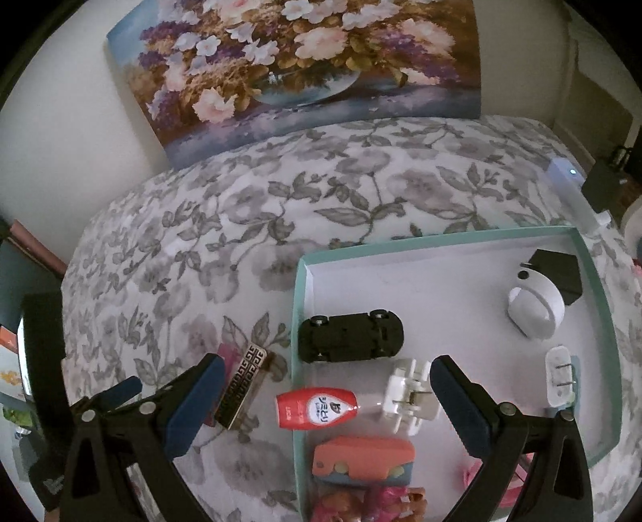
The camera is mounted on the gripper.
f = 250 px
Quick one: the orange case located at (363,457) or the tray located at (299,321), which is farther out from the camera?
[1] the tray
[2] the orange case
1
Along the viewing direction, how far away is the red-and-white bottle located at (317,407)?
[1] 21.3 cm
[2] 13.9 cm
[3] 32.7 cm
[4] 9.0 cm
2
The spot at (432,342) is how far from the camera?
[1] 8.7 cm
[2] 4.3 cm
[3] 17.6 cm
3
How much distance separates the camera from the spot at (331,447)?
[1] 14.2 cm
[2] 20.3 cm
1
